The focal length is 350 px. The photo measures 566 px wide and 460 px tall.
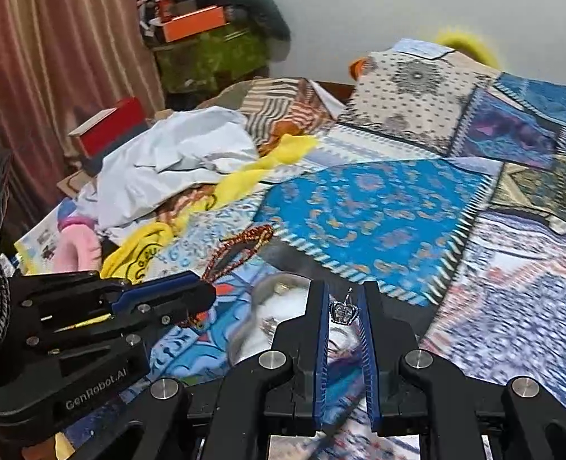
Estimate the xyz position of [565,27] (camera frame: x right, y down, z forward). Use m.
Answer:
(1.043, -0.771, 0.810)

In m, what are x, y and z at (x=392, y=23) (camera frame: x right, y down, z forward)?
(0.453, -0.904, 1.263)

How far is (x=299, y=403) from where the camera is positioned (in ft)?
0.231

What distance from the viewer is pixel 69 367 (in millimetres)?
117

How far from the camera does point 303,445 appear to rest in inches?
7.08

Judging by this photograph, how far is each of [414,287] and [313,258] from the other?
10.0 centimetres

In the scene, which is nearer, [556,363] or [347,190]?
[556,363]

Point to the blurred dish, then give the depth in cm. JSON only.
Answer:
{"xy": [287, 305], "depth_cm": 28.4}

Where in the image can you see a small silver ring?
(344,312)

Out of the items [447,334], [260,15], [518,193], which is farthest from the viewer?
[260,15]

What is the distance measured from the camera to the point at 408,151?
0.548 meters

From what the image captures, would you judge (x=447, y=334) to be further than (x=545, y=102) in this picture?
No

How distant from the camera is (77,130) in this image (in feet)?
3.400

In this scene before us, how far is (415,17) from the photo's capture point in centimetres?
118.7

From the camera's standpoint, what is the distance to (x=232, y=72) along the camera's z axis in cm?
154.9

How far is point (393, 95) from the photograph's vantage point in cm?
58.9

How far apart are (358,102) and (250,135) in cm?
46.3

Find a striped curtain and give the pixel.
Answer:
(29, 22)

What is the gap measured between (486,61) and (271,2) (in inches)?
40.26

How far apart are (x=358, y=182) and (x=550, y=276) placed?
23.8 cm
